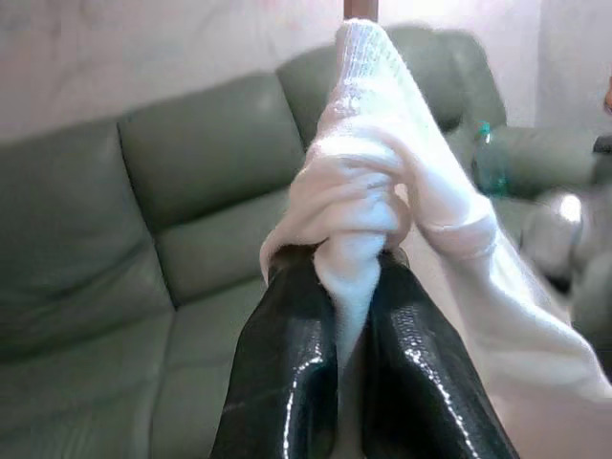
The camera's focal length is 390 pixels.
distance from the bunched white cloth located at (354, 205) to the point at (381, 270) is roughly 1.3 cm
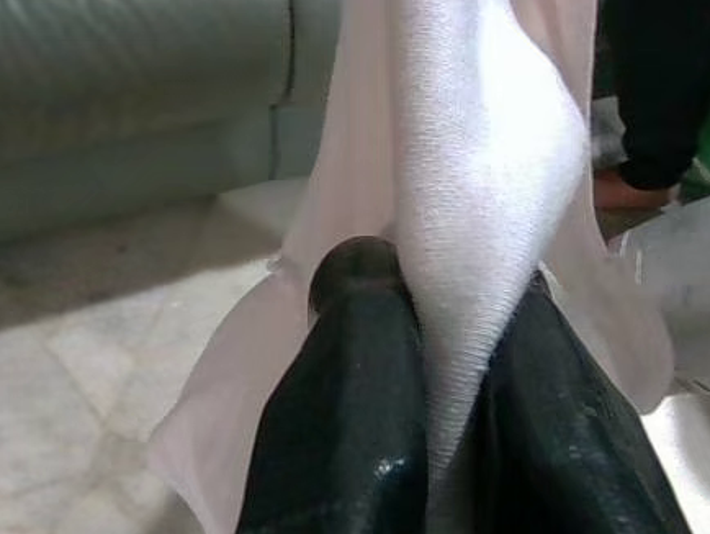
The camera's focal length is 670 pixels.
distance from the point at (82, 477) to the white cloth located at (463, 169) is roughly 80.5 cm
